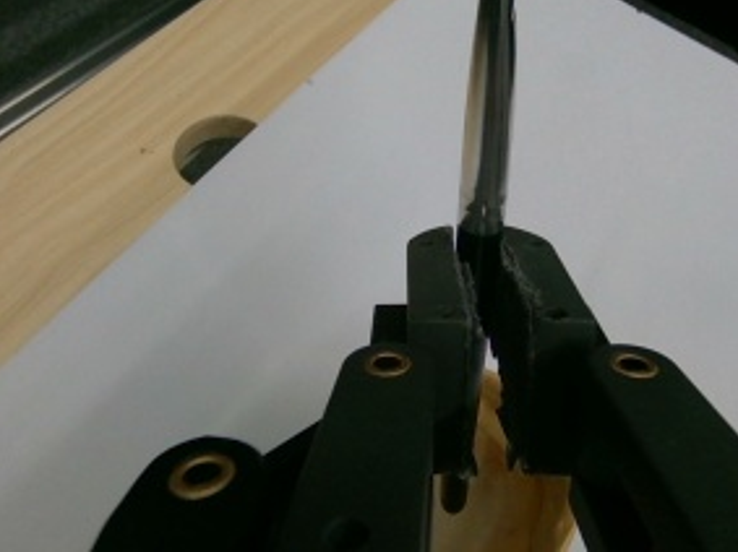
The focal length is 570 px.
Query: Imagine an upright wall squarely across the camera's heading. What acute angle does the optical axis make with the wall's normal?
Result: 64°
